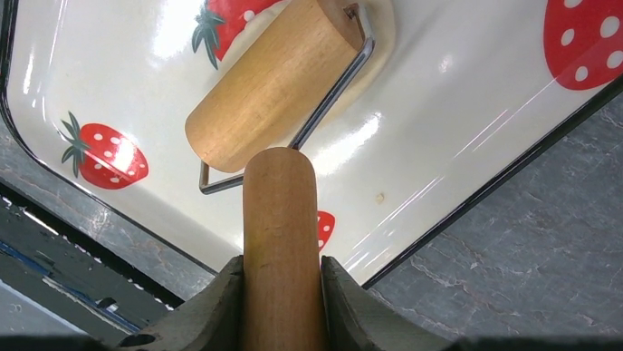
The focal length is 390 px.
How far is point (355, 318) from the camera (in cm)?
8.6
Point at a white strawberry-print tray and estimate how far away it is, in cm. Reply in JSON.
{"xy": [501, 63], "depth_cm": 18.2}
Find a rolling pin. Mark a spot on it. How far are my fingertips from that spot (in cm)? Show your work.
Where the fingertips would meet: pixel (286, 264), depth ≈ 14.9 cm
Rolling pin: pixel (273, 86), depth ≈ 17.1 cm
Ahead = object depth - fingertip depth = 17.1 - 14.9 = 2.2 cm
Right of the fingertips ≈ -0.6 cm
Down from the fingertips ≈ -7.5 cm
Straight-line distance = √(ahead² + right² + down²) = √(2.2² + (-0.6)² + (-7.5)²) = 7.8 cm
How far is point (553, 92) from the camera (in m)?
0.184
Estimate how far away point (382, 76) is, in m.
0.197
